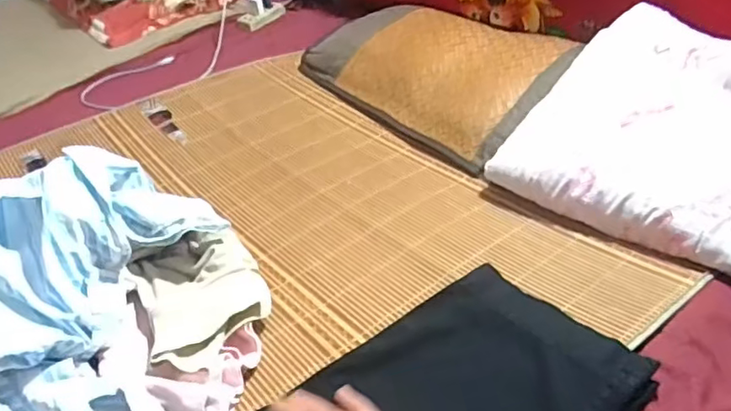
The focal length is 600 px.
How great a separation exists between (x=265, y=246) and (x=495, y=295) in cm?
33.2

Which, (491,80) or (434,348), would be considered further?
(491,80)

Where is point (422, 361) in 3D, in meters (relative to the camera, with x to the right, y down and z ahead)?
(0.058, 0.159, 0.613)

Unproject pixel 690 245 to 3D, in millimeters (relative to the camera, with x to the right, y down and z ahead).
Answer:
(365, 45, 669)

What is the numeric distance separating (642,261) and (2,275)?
69.5 cm

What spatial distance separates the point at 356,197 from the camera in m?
0.909

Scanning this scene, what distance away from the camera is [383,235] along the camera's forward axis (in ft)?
2.690

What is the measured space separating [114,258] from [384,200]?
0.387m

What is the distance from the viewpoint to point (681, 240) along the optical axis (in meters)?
0.675

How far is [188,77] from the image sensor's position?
136.8cm

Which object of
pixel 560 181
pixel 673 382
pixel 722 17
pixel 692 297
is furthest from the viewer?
pixel 722 17

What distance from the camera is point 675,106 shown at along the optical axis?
0.813 m

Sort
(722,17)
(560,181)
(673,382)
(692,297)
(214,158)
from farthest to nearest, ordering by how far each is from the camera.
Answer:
(214,158) → (722,17) → (560,181) → (692,297) → (673,382)

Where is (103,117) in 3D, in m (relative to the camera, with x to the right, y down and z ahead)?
(-0.493, -0.165, 1.150)

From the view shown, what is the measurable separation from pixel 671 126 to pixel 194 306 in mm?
645

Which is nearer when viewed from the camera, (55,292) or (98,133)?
(55,292)

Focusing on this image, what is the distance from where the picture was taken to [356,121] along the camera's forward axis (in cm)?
110.9

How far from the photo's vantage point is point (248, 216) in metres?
0.901

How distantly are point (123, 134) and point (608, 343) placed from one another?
35.56 inches

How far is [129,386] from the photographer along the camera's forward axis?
0.584 meters

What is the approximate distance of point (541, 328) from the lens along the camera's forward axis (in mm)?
615

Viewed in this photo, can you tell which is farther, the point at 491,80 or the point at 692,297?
the point at 491,80

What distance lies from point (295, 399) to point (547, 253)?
0.360 metres
